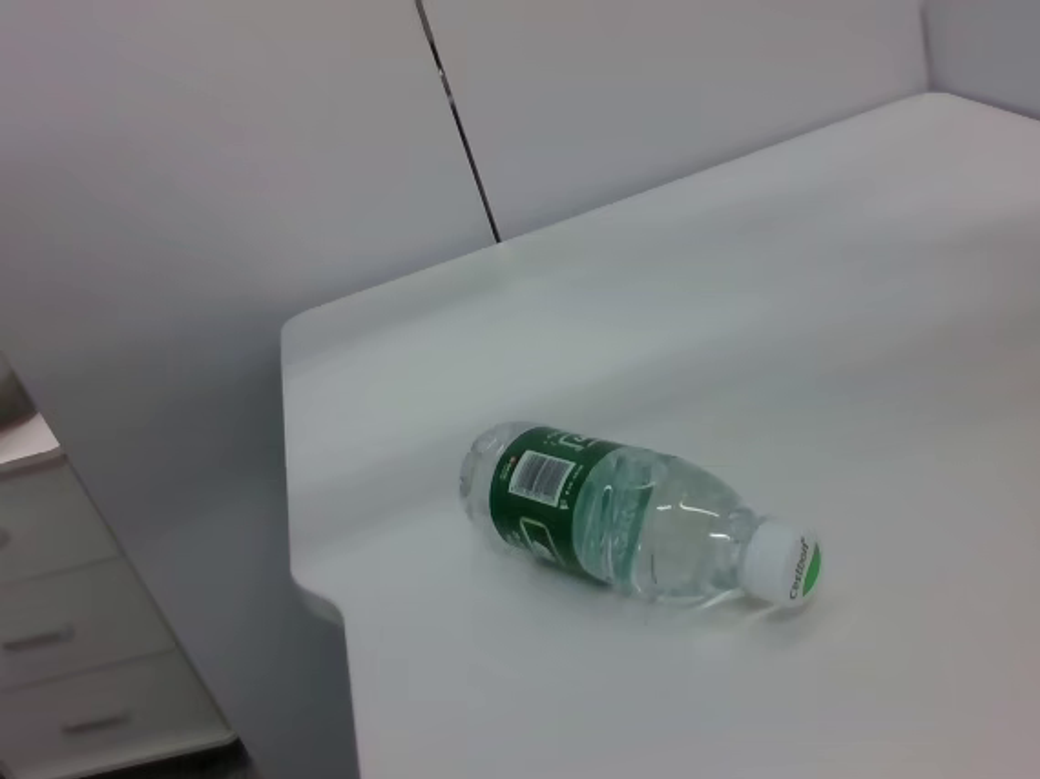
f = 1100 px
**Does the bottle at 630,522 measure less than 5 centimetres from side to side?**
no

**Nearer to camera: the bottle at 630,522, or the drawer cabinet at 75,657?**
the bottle

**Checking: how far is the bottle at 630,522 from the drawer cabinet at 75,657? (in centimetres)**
126.4 centimetres

